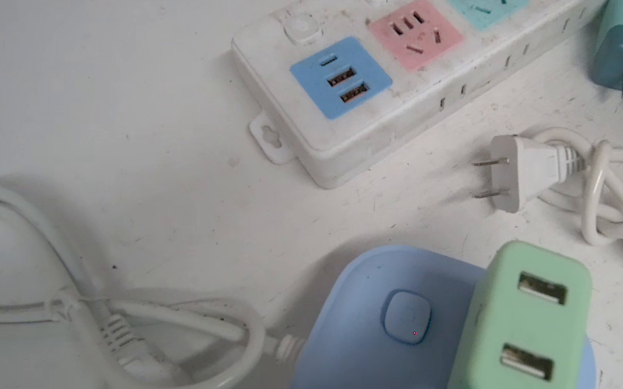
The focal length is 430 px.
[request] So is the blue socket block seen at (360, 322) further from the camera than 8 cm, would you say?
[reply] Yes
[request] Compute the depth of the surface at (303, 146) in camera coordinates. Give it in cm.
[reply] It's roughly 18.7 cm from the lens.
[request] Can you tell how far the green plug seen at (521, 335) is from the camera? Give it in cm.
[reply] Looks like 9.1 cm.
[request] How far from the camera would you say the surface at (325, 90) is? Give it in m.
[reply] About 0.194 m from the camera.
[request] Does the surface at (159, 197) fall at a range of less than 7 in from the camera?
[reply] No
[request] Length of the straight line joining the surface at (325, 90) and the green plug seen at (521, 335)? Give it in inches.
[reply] ~5.2 in
